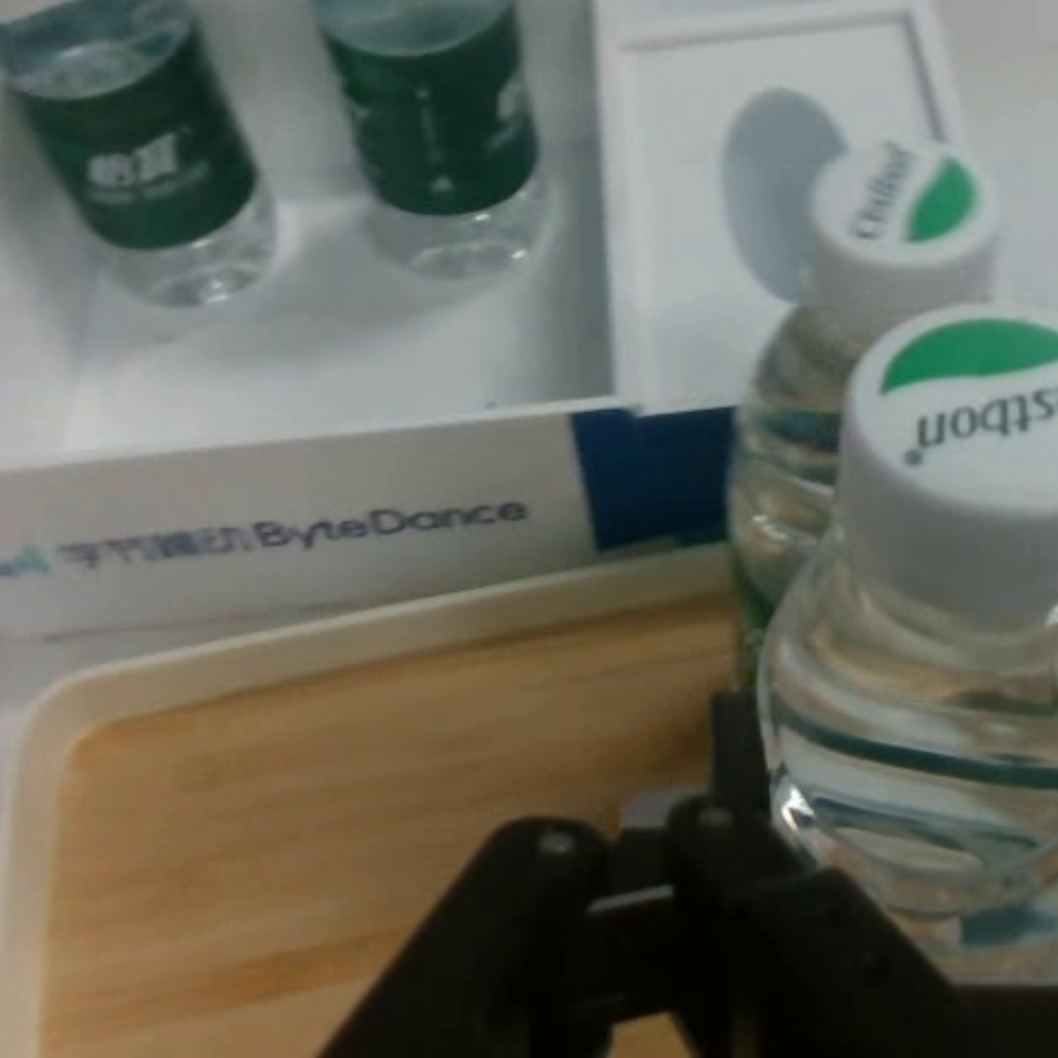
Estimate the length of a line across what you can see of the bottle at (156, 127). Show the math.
Physical size: about 5.6 cm
Opposite edges: (54, 169), (224, 100)
Size in the image = sqrt((224 - 54)^2 + (169 - 100)^2) = 183 px
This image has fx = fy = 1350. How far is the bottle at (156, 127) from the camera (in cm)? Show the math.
Depth = focal length * physical size / size in the image = 1350 * 5.6 / 183 = 41.3 cm
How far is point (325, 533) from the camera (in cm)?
37.7
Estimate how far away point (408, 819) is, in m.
0.366
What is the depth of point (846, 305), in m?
0.227
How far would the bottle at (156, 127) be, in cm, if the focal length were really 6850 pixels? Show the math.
Depth = focal length * physical size / size in the image = 6850 * 5.6 / 183 = 209.6 cm
